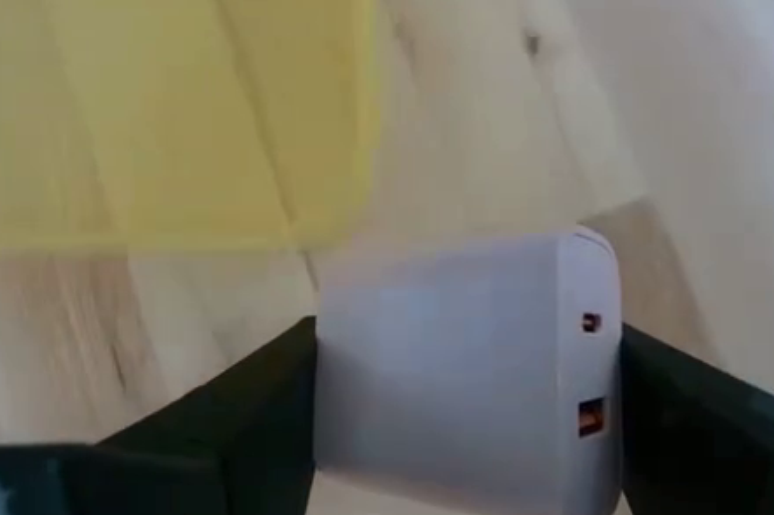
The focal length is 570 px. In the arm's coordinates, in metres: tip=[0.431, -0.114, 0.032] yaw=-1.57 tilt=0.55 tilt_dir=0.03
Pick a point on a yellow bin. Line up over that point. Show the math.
Yellow bin: at (114, 98)
Spot straight below the gripper: (464, 344)
Error right in the picture ≈ -0.089 m
Error up in the picture ≈ 0.066 m
Picture right, in the arm's axes = (cos(yaw), sin(yaw)) = (cos(-1.57), sin(-1.57)) = (0.001, -1.000)
Picture up, in the arm's axes = (-sin(yaw), cos(yaw)) = (1.000, 0.001)
Move = error right * picture right + error up * picture up = -0.089 * (0.001, -1.000) + 0.066 * (1.000, 0.001) = (0.066, 0.089) m
New position = tip + move = (0.431, -0.114) + (0.066, 0.089) = (0.497, -0.025) m
Distance to move = sqrt(0.066^2 + 0.089^2) = 0.111 m
Lined up to begin with (within 0.02 m)? 0.111 >= 0.02, so no
